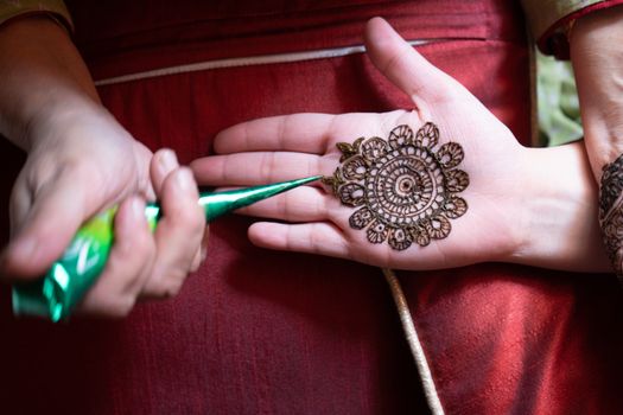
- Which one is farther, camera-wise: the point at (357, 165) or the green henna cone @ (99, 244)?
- The point at (357, 165)
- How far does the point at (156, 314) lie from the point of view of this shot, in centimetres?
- 57.4 cm
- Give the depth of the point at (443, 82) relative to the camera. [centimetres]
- 57.4 cm
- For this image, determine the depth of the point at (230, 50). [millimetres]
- 602 mm
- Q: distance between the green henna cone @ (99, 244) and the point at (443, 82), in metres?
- 0.239 m
